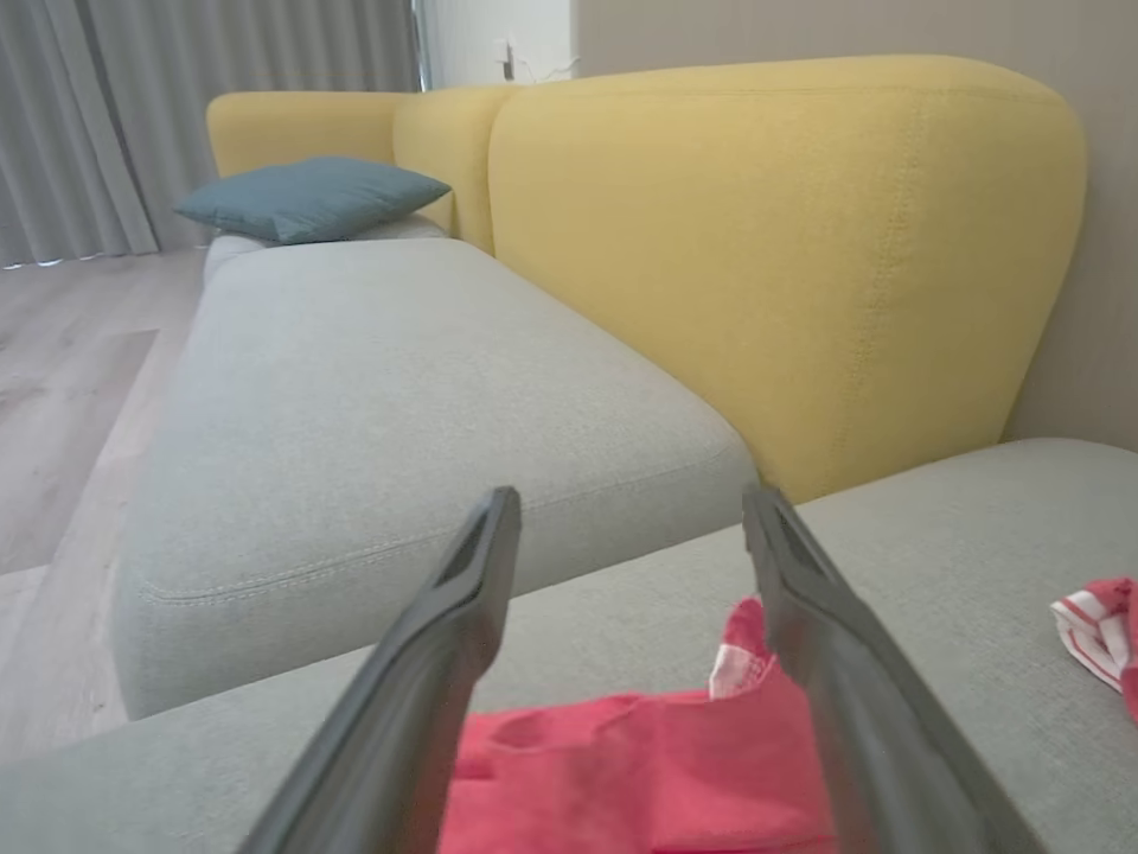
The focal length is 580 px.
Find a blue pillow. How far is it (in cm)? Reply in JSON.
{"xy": [308, 197], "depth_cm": 127.7}
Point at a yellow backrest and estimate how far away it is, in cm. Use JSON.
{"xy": [793, 261], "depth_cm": 54.6}
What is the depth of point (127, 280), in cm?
225.8
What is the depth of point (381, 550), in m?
0.428
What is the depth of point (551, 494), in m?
0.488
